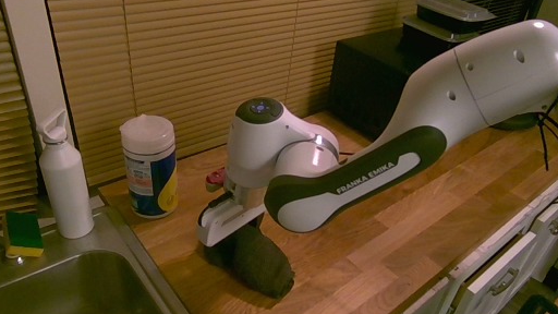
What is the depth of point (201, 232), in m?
0.746
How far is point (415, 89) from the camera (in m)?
0.547
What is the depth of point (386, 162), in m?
0.541
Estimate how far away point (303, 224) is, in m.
0.601
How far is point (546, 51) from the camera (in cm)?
47.7
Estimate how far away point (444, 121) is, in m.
0.527
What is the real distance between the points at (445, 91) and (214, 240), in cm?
44.3
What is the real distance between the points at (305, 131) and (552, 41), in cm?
32.4
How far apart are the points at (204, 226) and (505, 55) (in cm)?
50.3
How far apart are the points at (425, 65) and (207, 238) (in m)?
0.436
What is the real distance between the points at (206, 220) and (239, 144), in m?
0.155
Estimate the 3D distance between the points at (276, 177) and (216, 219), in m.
0.151
